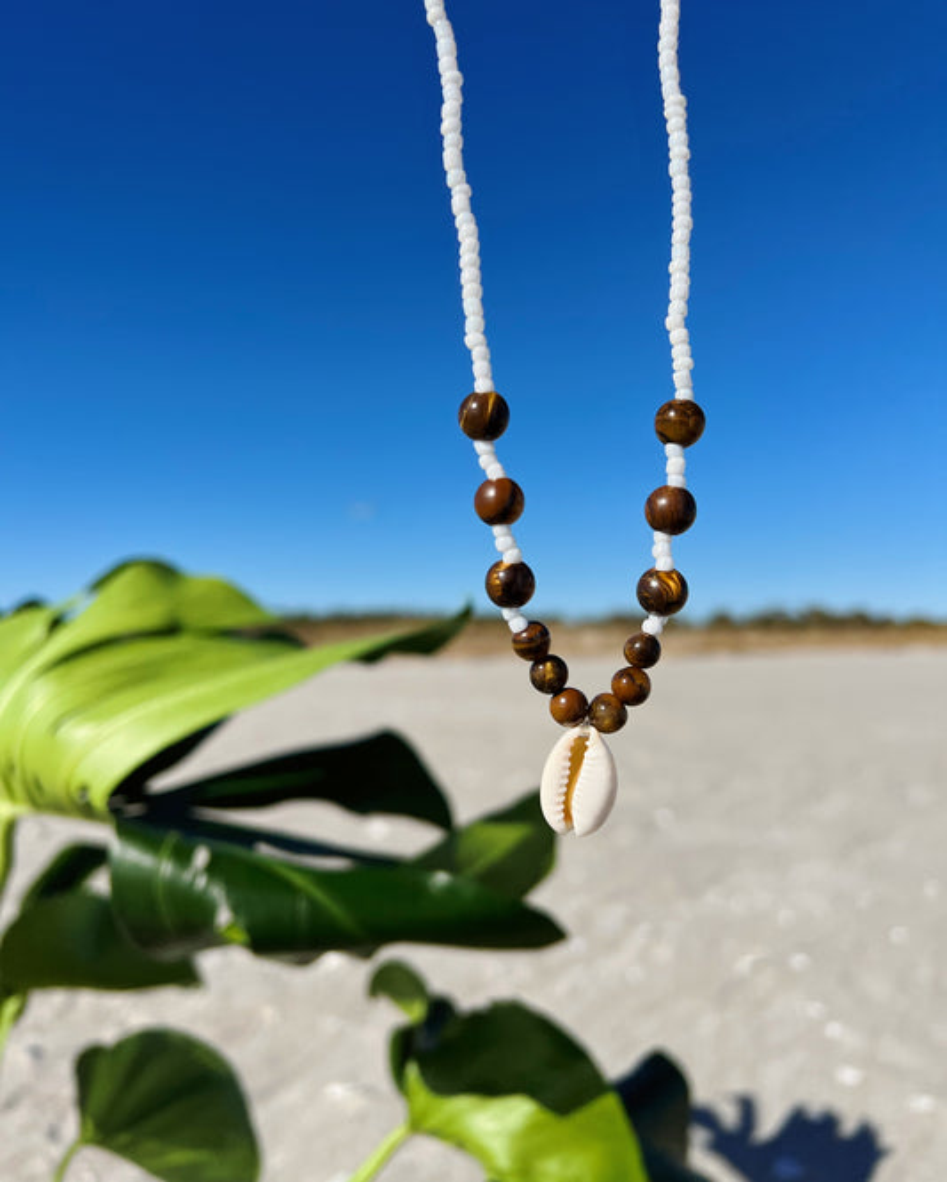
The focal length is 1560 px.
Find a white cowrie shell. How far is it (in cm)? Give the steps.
Location: (578, 782)
Edges: (572, 832), (587, 726)
Size in pixels = √((587 - 572)² + (832 - 726)²) = 107 px
Physical size ≈ 1.8 cm
Depth = focal length · physical size / size in pixels = 1560 · 1.8 / 107 = 26.2 cm
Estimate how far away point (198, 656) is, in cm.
32.0
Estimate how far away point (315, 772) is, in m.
0.332
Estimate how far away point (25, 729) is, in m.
0.302
